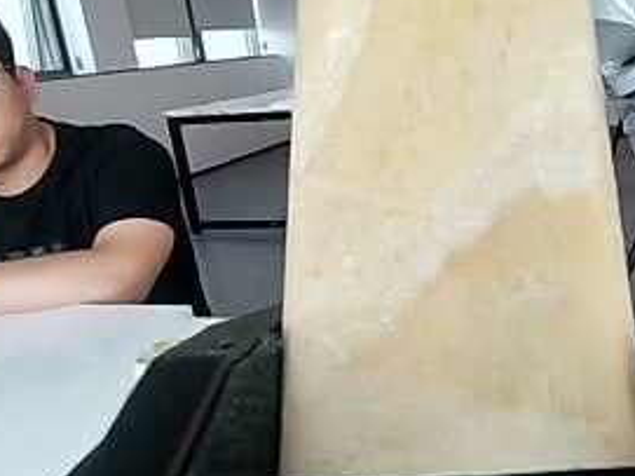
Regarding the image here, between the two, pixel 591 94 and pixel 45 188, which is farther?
pixel 45 188

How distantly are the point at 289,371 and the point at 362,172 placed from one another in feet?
0.082

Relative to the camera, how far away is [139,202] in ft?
3.617

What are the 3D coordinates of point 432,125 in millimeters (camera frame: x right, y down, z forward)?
(14, -14, 85)

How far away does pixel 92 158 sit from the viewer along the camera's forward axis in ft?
3.730

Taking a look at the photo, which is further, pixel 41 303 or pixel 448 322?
pixel 41 303

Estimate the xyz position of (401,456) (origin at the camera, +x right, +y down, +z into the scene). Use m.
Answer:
(0.009, 0.023, 0.074)

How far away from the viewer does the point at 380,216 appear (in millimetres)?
83

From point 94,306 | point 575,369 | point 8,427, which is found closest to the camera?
point 575,369

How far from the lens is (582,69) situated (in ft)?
0.268

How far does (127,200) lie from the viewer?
1100 millimetres

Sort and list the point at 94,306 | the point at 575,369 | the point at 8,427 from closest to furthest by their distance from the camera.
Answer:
the point at 575,369 → the point at 8,427 → the point at 94,306

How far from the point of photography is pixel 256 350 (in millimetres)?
77

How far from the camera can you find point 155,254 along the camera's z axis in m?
1.062

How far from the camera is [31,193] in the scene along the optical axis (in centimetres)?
113.7

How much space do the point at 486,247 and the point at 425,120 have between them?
0.058 feet

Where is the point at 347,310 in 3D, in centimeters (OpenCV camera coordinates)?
(0.4, 0.8, 8.1)

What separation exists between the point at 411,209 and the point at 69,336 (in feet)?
2.918

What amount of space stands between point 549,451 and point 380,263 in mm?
28

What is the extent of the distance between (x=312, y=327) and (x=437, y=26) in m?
0.040

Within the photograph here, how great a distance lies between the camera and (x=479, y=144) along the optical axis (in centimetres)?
8.3

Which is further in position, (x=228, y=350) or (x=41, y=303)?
(x=41, y=303)
